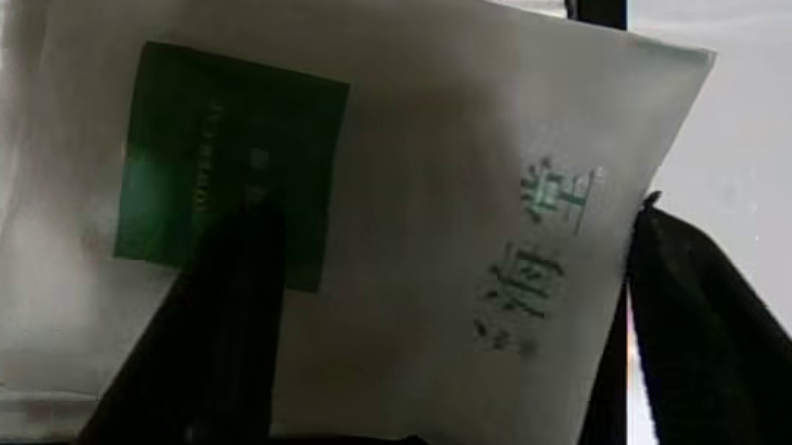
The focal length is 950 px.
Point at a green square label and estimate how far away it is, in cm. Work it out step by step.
Position in the image: (233, 129)
Edge pixels: (127, 147), (330, 184)
Size in the image = √((330 - 127)² + (184 - 147)²) = 206 px
Actual size ≈ 2.9 cm
Depth = focal length · actual size / size in the image = 950 · 2.9 / 206 = 13.4 cm
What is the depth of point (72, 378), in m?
0.143
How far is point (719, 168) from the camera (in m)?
0.350
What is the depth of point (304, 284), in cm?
14.0
